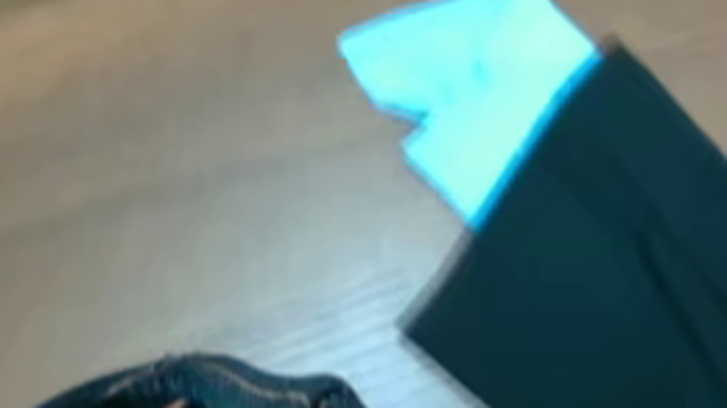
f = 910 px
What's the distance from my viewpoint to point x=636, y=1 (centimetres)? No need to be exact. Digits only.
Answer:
57
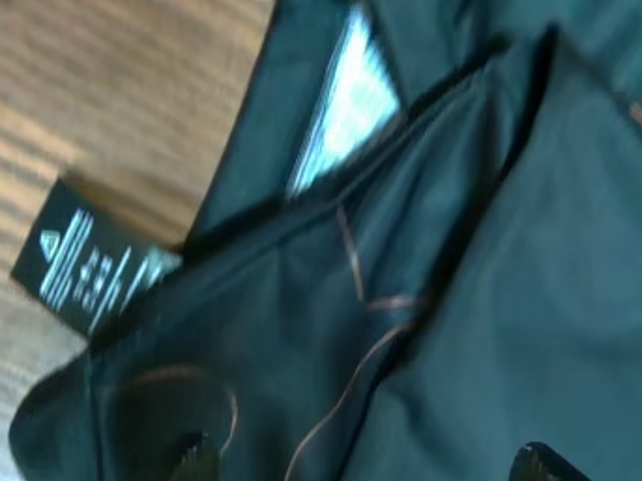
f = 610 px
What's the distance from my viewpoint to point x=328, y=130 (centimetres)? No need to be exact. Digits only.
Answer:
15
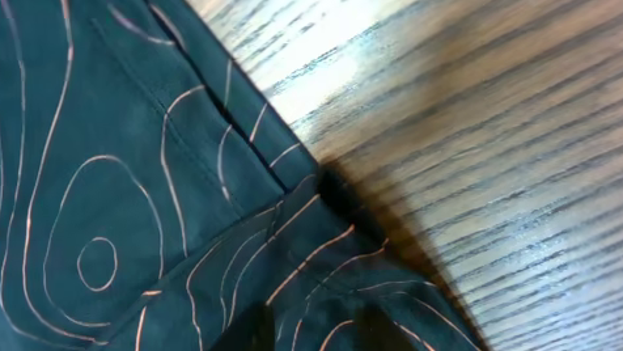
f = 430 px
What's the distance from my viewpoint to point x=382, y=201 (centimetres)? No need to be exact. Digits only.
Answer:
13
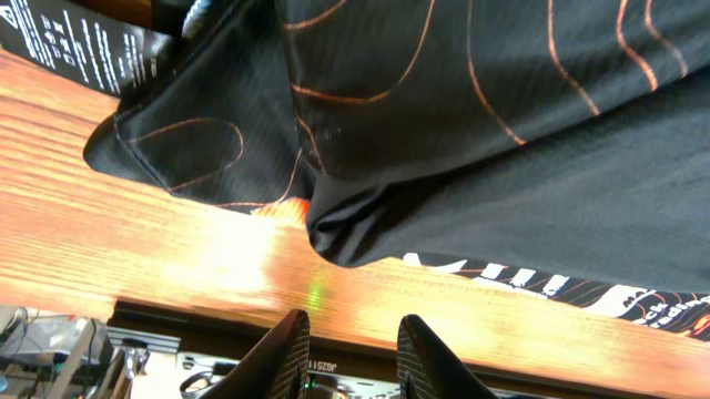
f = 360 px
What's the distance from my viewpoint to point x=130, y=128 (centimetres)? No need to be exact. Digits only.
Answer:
10
